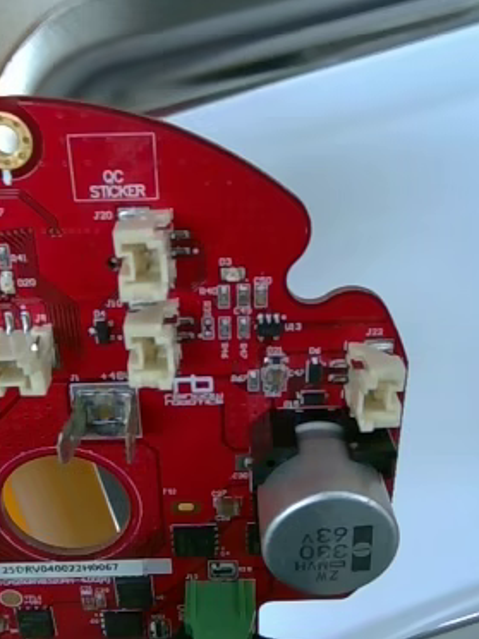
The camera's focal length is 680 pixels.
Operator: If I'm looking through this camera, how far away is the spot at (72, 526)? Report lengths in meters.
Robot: 0.225 meters
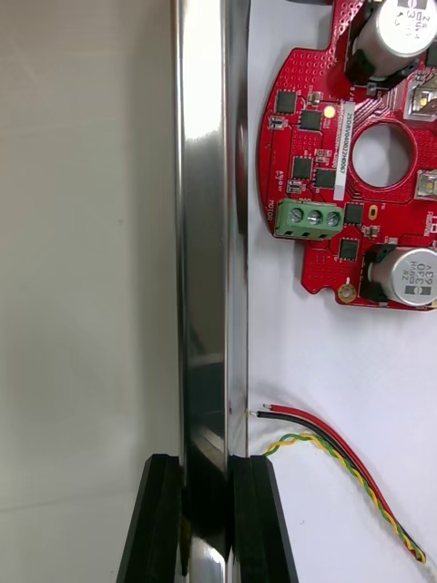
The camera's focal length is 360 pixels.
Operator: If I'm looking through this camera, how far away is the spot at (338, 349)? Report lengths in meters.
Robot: 0.124 meters
